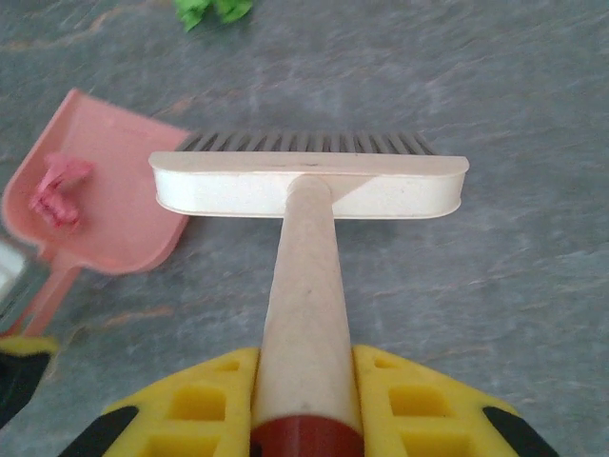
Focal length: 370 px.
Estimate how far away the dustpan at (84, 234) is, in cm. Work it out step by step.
Actual size ≈ 16.3 cm
Endpoints: (56, 309), (131, 112)
Size in pixels = √((131 - 56)² + (309 - 112)²) = 211 px
Depth = focal length · actual size / size in pixels = 370 · 16.3 / 211 = 28.6 cm
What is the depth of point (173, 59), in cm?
31.7
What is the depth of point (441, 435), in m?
0.06
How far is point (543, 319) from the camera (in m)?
0.27
